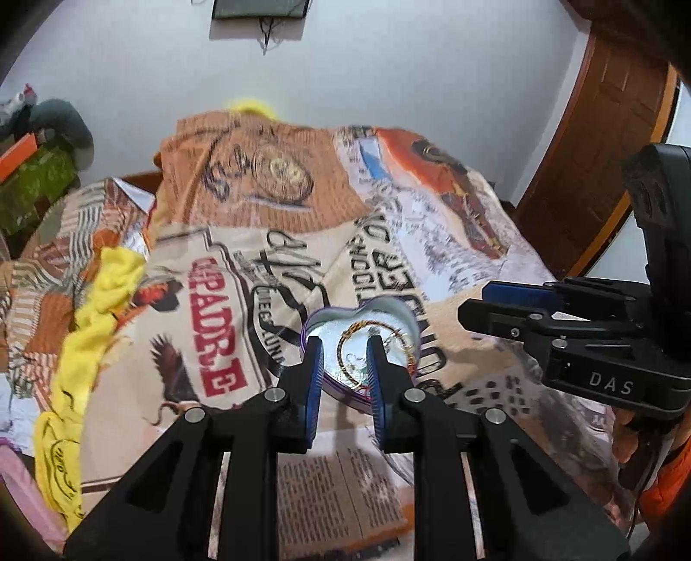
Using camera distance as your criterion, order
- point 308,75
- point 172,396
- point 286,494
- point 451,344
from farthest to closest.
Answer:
point 308,75 → point 451,344 → point 172,396 → point 286,494

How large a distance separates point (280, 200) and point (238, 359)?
0.31 meters

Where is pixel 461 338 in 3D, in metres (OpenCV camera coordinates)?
(0.112, 0.059, 0.236)

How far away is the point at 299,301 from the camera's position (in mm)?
246

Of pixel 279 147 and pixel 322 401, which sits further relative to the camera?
pixel 279 147

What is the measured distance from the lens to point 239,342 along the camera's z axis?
20.5cm

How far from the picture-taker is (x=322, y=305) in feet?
0.81

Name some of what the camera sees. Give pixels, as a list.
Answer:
- yellow cloth (93, 311)

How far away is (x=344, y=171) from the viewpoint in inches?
21.99

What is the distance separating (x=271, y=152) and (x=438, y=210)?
12.83 inches

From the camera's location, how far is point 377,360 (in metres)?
0.10

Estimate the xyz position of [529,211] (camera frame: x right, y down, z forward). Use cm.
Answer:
(147.7, -54.1, 172.0)

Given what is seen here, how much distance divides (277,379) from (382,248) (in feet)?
0.64

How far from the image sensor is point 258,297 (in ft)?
0.76

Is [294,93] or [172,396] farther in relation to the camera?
[294,93]

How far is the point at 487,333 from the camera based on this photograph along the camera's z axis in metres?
0.13

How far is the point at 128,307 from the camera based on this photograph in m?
0.19

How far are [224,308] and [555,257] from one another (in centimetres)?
209.9
